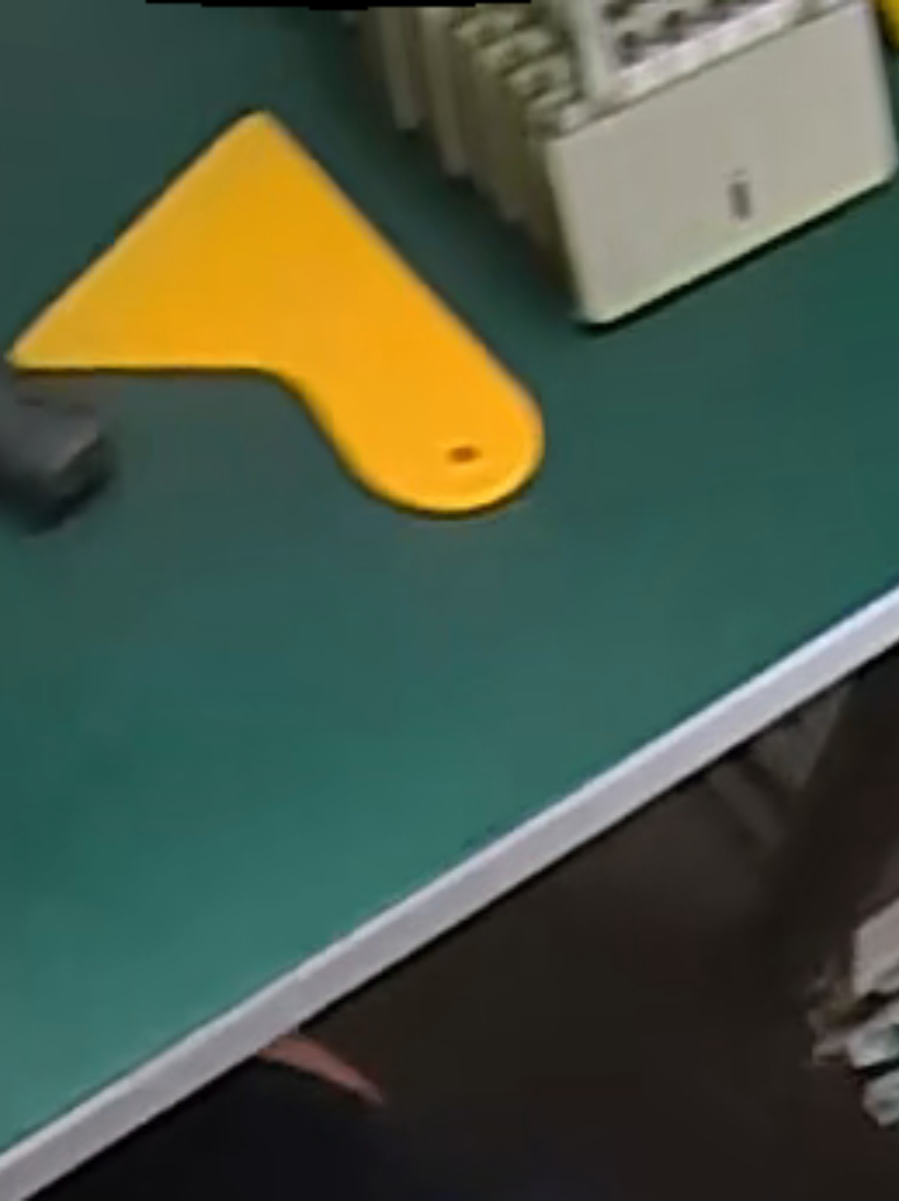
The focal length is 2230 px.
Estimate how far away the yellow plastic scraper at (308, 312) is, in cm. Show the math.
Opposite edges: (170, 180), (497, 507)
Actual size ≈ 9.5 cm
Size in pixels = √((497 - 170)² + (507 - 180)²) = 462 px
Depth = focal length · actual size / size in pixels = 2230 · 9.5 / 462 = 45.9 cm
